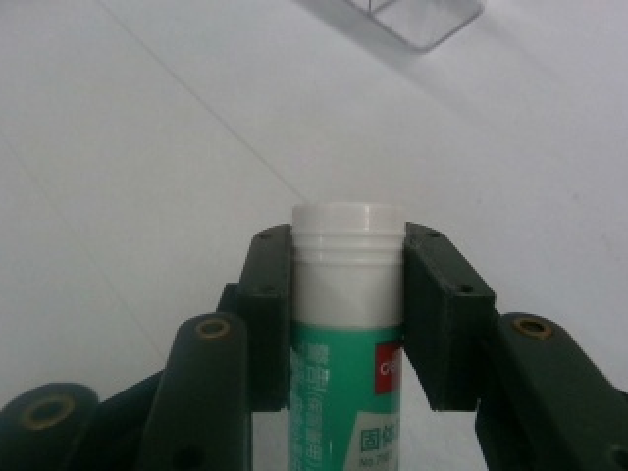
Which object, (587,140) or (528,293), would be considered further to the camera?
(587,140)

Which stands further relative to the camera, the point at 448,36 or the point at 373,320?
the point at 448,36

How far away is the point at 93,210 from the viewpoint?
20.2 cm

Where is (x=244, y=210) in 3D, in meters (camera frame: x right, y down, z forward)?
(-0.033, -0.012, 0.201)

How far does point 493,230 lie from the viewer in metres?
0.20

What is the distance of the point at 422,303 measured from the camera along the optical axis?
0.279ft

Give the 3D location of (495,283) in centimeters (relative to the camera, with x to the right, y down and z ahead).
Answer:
(7.8, 2.1, 18.5)

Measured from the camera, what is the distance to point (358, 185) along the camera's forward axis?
0.674 ft

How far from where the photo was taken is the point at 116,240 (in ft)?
0.64

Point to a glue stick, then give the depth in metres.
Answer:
(344, 340), 0.088 metres

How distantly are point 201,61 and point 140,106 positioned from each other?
0.04 metres

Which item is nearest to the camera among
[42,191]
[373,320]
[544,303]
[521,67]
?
[373,320]

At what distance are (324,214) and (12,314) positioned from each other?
16.6 centimetres

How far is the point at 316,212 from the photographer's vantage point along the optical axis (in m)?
0.09

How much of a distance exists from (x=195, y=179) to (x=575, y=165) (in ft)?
0.61

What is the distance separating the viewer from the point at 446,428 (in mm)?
161

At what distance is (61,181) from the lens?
0.687 ft

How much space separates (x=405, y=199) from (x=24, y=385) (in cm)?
18.2
